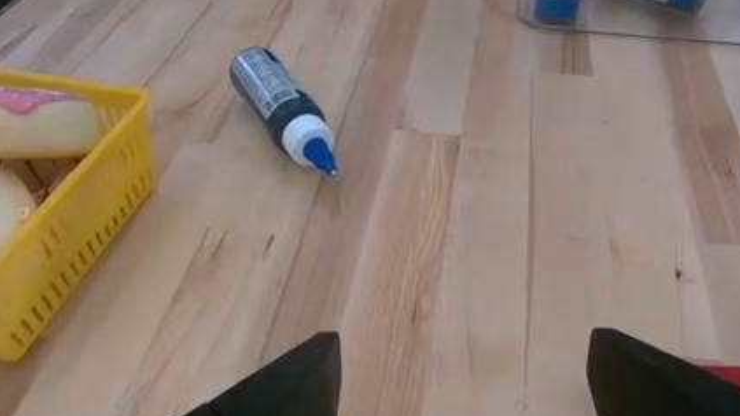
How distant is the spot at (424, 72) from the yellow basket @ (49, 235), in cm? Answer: A string stretched from the yellow basket @ (49, 235) to the spot at (424, 72) would measure 26.7 centimeters.
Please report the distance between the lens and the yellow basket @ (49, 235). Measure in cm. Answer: From the viewpoint of this photo, the yellow basket @ (49, 235) is 26.9 centimeters away.
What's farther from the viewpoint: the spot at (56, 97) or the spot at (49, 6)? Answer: Of the spot at (56, 97) and the spot at (49, 6), the more distant from the viewpoint is the spot at (49, 6).
